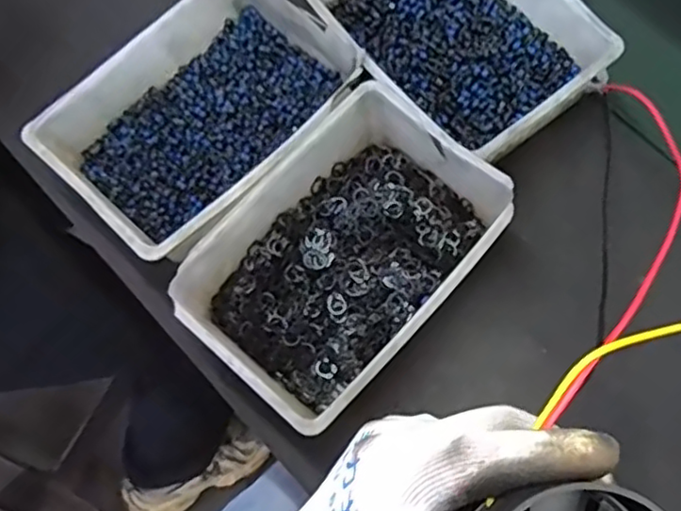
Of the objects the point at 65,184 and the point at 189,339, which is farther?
the point at 65,184

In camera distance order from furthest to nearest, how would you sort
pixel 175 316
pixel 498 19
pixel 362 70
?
1. pixel 498 19
2. pixel 362 70
3. pixel 175 316

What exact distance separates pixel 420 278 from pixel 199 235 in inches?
5.76

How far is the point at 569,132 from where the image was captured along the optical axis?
48.5 centimetres

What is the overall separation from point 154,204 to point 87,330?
11.07 inches

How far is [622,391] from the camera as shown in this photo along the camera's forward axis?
388 millimetres

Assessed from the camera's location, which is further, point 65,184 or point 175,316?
point 65,184

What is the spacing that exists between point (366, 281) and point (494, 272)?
3.58 inches

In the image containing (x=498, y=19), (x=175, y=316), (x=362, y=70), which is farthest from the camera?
(x=498, y=19)

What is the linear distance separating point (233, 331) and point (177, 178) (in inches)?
5.04

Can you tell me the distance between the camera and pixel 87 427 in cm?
103.5

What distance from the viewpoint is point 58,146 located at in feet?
1.682

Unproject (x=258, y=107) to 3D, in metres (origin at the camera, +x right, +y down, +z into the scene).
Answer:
(-0.058, -0.105, 0.526)

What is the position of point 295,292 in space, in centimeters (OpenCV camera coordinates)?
(-2.8, 2.7, 44.8)

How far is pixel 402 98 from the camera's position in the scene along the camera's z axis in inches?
18.35

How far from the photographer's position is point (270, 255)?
1.508 feet

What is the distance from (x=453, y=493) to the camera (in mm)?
201

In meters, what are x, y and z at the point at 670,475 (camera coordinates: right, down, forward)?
(0.201, 0.133, 0.367)

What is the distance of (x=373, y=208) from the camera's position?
0.466 metres

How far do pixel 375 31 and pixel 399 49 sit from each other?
2.6 centimetres

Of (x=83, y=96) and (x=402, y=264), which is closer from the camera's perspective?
(x=402, y=264)

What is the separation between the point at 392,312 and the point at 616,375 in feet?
0.492

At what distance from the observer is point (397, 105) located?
46.4 centimetres
